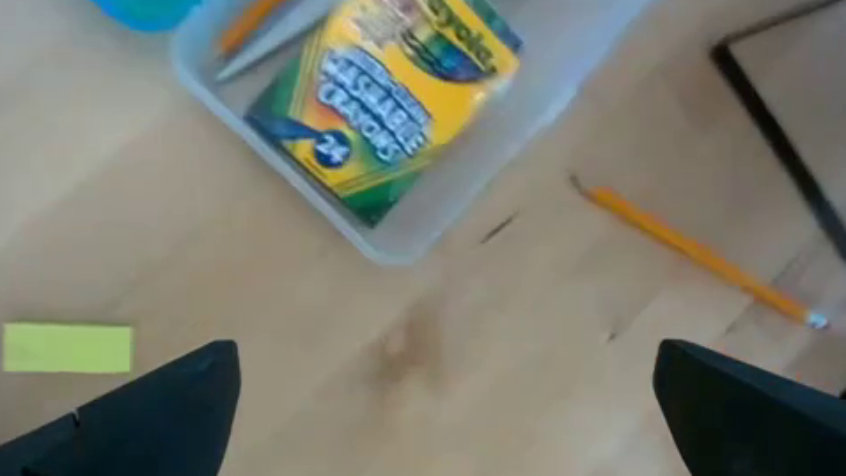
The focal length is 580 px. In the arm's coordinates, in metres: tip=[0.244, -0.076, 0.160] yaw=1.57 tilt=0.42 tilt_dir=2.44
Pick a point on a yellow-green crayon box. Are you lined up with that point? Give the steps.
Yellow-green crayon box: at (385, 79)
Where the gripper would land: (311, 300)
Error right in the image ≈ 0.025 m
Error up in the image ≈ 0.094 m
Image right, in the arm's axes = (cos(yaw), sin(yaw)) = (cos(1.57), sin(1.57)) = (0.001, 1.000)
Image up, in the arm's axes = (-sin(yaw), cos(yaw)) = (-1.000, 0.001)
Move = error right · image right + error up · image up = 0.025 · (0.001, 1.000) + 0.094 · (-1.000, 0.001) = (-0.094, 0.025) m
New position = tip + move = (0.244, -0.076) + (-0.094, 0.025) = (0.150, -0.051) m
Distance to move = √((-0.094)² + 0.025²) = 0.097 m
Lined up (within 0.02 m)? 0.097 ≥ 0.02, so no
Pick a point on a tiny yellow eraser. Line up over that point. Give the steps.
Tiny yellow eraser: at (64, 349)
Where the gripper would land: (311, 300)
Error right in the image ≈ -0.108 m
Error up in the image ≈ -0.019 m
Image right, in the arm's axes = (cos(yaw), sin(yaw)) = (cos(1.57), sin(1.57)) = (0.001, 1.000)
Image up, in the arm's axes = (-sin(yaw), cos(yaw)) = (-1.000, 0.001)
Move = error right · image right + error up · image up = -0.108 · (0.001, 1.000) + (-0.019) · (-1.000, 0.001) = (0.019, -0.108) m
New position = tip + move = (0.244, -0.076) + (0.019, -0.108) = (0.263, -0.184) m
Distance to move = √(0.019² + (-0.108)²) = 0.110 m
Already lined up (within 0.02 m)? 0.110 ≥ 0.02, so no
